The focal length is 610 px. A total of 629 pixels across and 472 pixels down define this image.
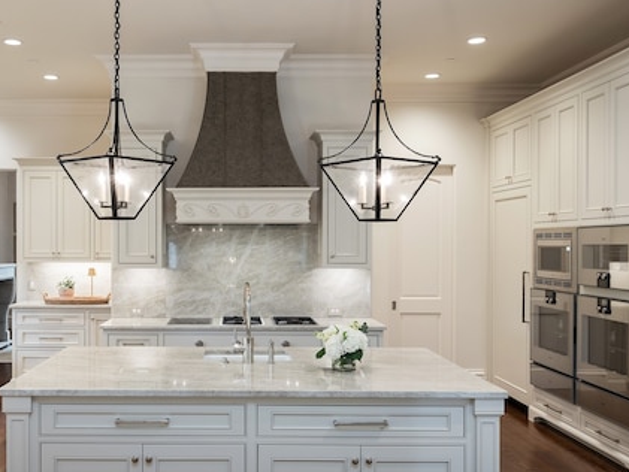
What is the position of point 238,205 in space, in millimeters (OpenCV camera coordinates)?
(-588, -235, 4675)

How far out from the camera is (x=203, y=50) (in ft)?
15.6

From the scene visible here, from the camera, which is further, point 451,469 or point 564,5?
point 564,5

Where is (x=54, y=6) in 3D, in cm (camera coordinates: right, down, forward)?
(-170, -150, 388)

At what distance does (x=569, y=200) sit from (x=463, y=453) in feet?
8.86

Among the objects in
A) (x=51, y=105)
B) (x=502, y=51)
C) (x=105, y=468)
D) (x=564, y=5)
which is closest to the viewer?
(x=105, y=468)

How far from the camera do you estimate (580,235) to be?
4510 millimetres

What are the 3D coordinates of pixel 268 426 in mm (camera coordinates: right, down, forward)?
(-194, 789, 2526)

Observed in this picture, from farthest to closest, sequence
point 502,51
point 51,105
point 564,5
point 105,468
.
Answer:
point 51,105, point 502,51, point 564,5, point 105,468

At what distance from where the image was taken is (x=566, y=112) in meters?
4.76

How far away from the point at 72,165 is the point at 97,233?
11.9 ft

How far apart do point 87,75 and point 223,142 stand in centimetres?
171

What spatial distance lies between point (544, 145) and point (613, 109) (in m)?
0.88

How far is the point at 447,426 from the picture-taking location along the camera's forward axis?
261 centimetres

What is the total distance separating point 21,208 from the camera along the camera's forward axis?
19.5ft

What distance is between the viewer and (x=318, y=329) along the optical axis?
460 centimetres

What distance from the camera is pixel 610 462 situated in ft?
14.1

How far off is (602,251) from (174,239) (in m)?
3.20

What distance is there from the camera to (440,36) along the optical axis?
4.70m

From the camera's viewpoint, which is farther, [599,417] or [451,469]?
[599,417]

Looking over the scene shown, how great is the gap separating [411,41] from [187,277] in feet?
8.52

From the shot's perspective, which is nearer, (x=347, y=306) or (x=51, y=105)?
(x=347, y=306)

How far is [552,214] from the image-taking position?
4933 millimetres
